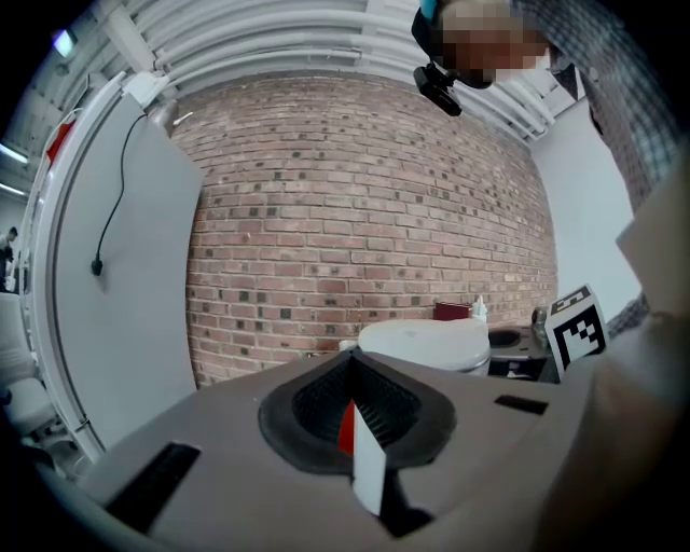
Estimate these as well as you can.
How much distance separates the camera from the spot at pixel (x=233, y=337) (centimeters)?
57.3cm.
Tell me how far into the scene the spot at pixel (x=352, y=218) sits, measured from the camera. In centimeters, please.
64.7cm.
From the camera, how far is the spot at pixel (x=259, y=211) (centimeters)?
60.6cm.
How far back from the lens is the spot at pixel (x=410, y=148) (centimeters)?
69.7cm.
